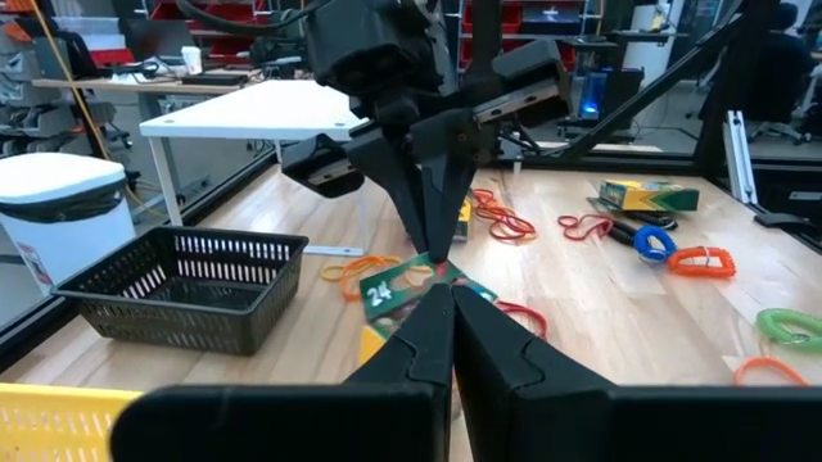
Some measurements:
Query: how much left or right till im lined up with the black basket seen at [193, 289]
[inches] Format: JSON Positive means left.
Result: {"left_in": 8.6}
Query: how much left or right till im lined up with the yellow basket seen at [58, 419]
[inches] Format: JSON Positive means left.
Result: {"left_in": 7.7}
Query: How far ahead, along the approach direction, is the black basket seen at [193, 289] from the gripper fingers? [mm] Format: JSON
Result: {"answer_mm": 252}
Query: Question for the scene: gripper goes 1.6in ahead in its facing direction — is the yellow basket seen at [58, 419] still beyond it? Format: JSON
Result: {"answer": true}
